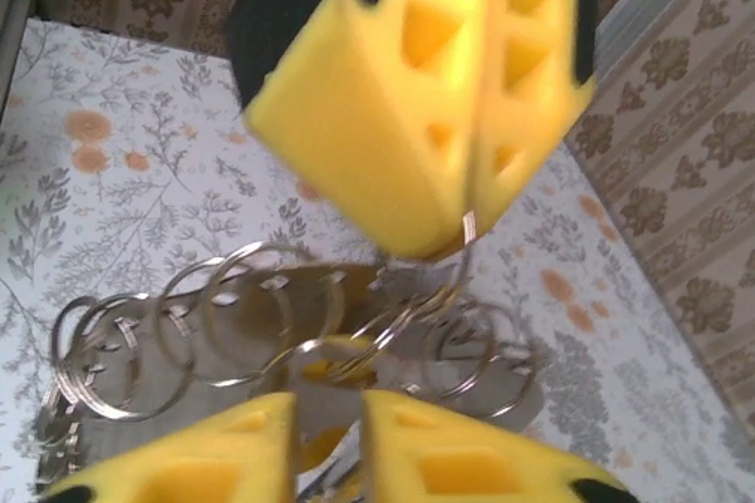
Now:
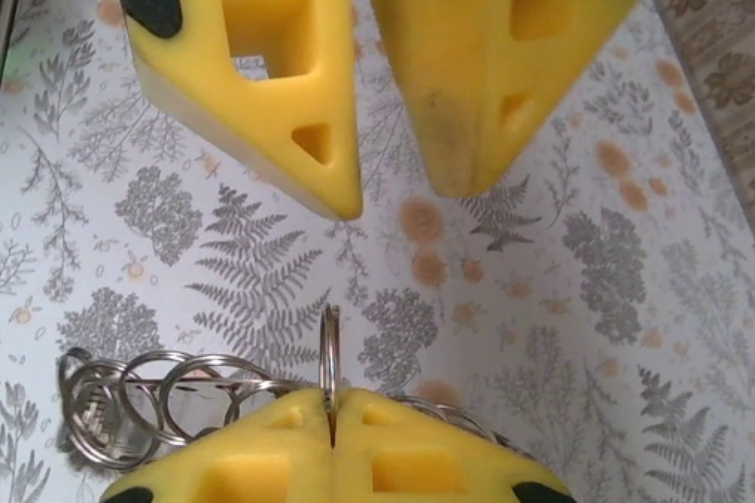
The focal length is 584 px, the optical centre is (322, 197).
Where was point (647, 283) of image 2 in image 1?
[607, 403]
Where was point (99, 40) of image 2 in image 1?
[74, 187]
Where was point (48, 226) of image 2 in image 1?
[20, 375]
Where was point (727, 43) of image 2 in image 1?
[633, 179]
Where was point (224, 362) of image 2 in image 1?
out of view
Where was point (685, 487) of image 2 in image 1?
out of view
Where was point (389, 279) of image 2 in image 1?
hidden
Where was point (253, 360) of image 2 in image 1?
out of view
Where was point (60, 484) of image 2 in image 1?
out of view
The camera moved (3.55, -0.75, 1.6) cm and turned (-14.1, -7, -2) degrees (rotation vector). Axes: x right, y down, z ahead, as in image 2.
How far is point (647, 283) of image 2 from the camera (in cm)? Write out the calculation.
In image 1: (607, 403)
Lens distortion: small
Without the rotation = (607, 403) rotated by (14.1, 7, 2) degrees = (676, 271)
Parallax in x = 676 - 647 = 29 px
Pixels from centre = 676 - 322 = 354 px
Depth = (focal length · move right - pixels from centre · move ahead) / parallax = (584 · 3.55 - 354 · 1.6) / 29 = (2073.2 - 566.4) / 29 = 1506.8 / 29 = 52.0 cm
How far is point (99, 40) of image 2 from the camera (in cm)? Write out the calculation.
In image 1: (74, 187)
Lens distortion: small
Without the rotation = (74, 187) rotated by (14.1, 7, 2) degrees = (150, 36)
Parallax in x = 150 - 99 = 51 px
Pixels from centre = 150 - 322 = -172 px
Depth = (focal length · move right - pixels from centre · move ahead) / parallax = (584 · 3.55 - (-172) · 1.6) / 51 = (2073.2 - (-275.2)) / 51 = 2348.4 / 51 = 46.0 cm
